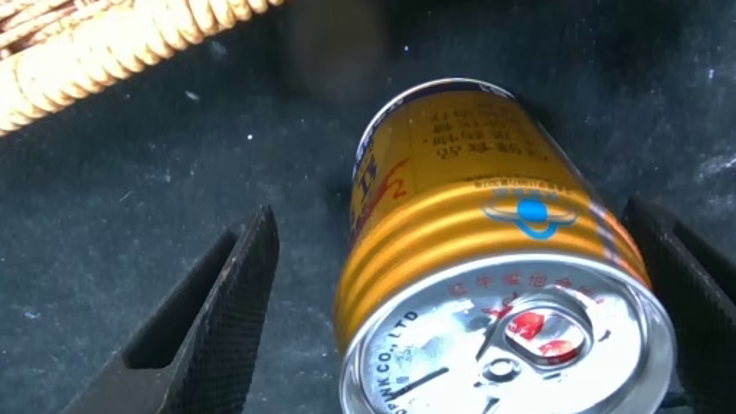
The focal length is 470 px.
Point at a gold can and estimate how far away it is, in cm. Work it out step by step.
Location: (504, 332)
Opposite edges: (340, 282), (648, 282)
Size in pixels = 648 - 340 = 308 px
Physical size ~ 5.2 cm
Distance from the camera = focal length * physical size / size in pixels = 470 * 5.2 / 308 = 7.9 cm
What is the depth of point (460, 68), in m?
0.137
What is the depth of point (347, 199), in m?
0.159
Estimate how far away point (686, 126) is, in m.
0.148
